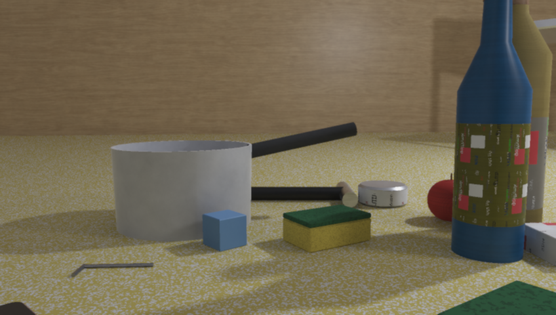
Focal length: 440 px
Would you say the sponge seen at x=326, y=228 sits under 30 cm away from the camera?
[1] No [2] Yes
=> [1]
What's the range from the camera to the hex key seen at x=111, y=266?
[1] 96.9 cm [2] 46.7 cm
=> [2]
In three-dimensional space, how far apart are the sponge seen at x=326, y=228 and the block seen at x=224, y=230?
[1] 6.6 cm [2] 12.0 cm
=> [2]
